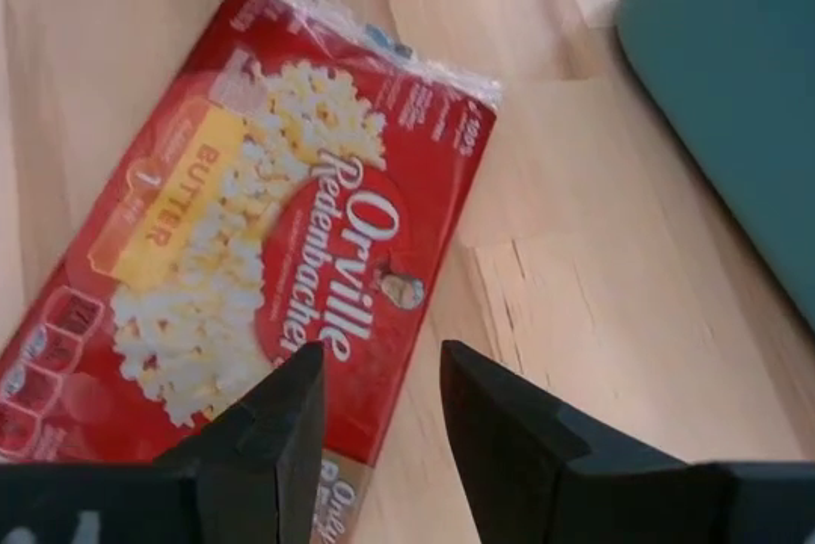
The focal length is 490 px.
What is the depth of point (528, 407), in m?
0.073
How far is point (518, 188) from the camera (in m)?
0.183
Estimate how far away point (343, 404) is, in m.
0.131
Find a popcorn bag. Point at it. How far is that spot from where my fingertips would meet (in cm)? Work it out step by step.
Where the fingertips would meet: at (390, 358), depth ≈ 10.9 cm
Popcorn bag: at (260, 242), depth ≈ 14.1 cm
Ahead = object depth − fingertip depth = 14.1 − 10.9 = 3.2 cm
Right of the fingertips ≈ -3.4 cm
Down from the fingertips ≈ -2.8 cm
Straight-line distance = √(ahead² + right² + down²) = √(3.2² + (-3.4)² + (-2.8)²) = 5.4 cm
